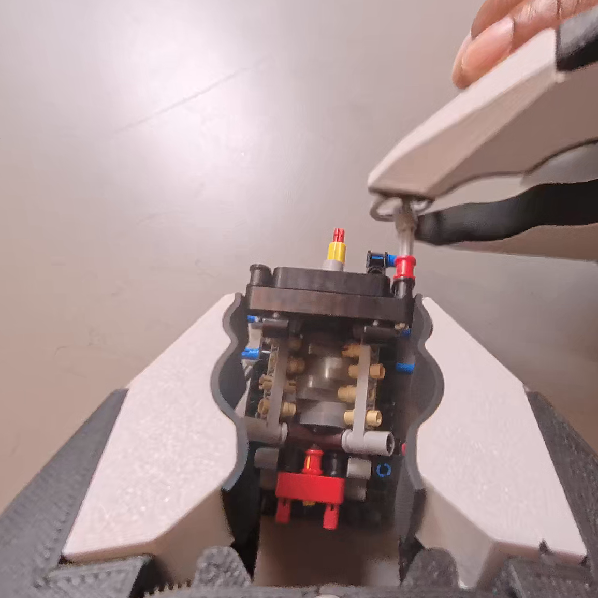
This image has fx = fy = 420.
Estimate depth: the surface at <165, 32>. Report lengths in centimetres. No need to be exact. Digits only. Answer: 25
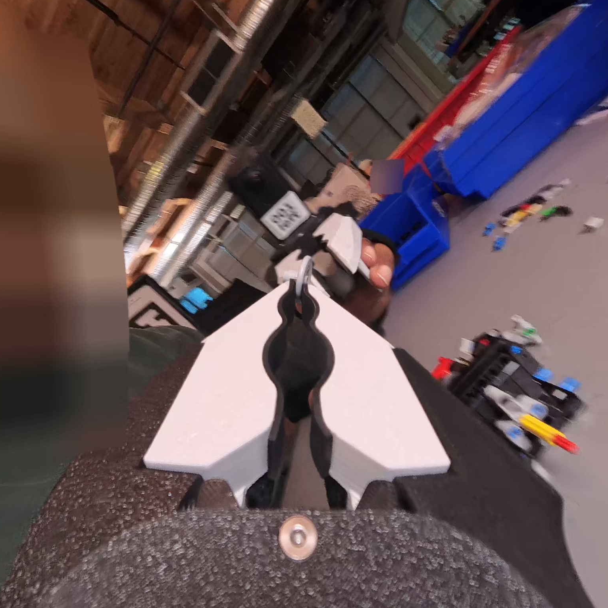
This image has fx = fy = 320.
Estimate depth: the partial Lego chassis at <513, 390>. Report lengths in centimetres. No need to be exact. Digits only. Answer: 16
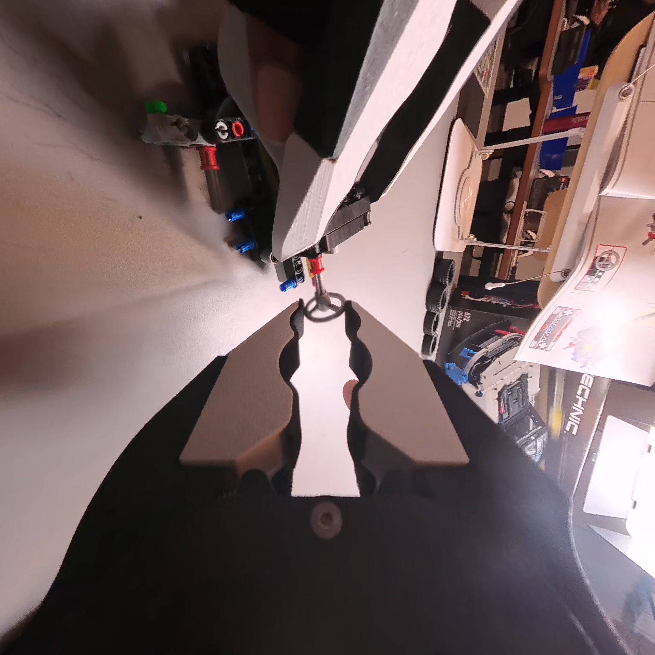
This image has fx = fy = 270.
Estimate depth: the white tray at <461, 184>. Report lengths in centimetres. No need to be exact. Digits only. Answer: 43
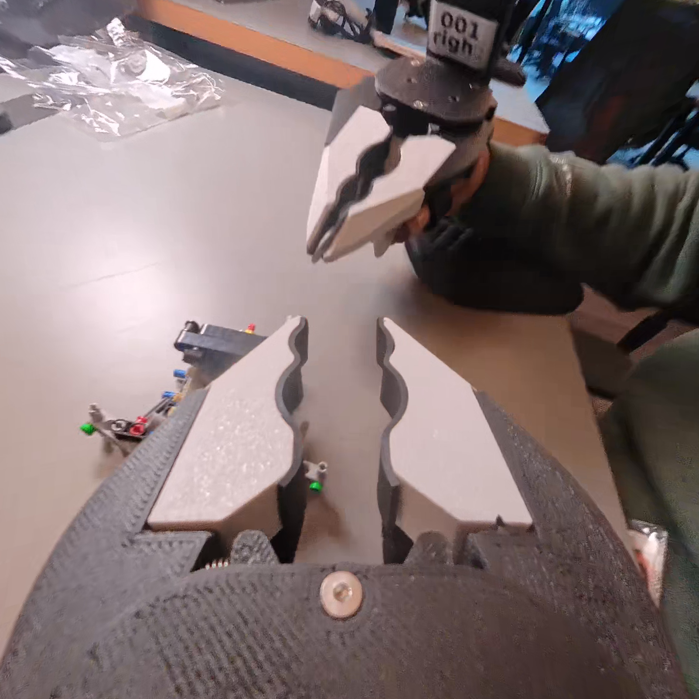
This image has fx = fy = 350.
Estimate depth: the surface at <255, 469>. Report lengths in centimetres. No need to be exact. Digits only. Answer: 7
